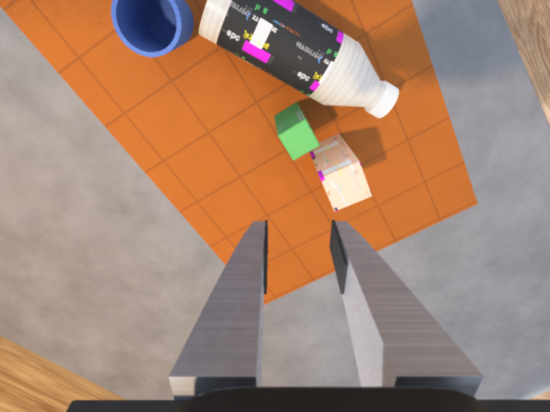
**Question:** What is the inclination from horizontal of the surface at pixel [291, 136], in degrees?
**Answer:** roughly 0 degrees

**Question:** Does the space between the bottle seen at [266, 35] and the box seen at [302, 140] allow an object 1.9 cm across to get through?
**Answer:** no

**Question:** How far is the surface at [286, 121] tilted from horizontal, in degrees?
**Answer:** roughly 90 degrees

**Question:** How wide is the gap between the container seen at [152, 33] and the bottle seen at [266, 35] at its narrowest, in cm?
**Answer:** roughly 0.9 cm

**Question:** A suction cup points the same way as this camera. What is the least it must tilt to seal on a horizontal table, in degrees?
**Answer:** roughly 29 degrees

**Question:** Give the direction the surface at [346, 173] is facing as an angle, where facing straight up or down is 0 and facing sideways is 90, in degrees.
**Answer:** roughly 1 degree

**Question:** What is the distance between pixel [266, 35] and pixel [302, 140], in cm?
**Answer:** roughly 8.3 cm

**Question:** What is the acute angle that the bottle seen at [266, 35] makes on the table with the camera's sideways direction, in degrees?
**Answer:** roughly 28 degrees

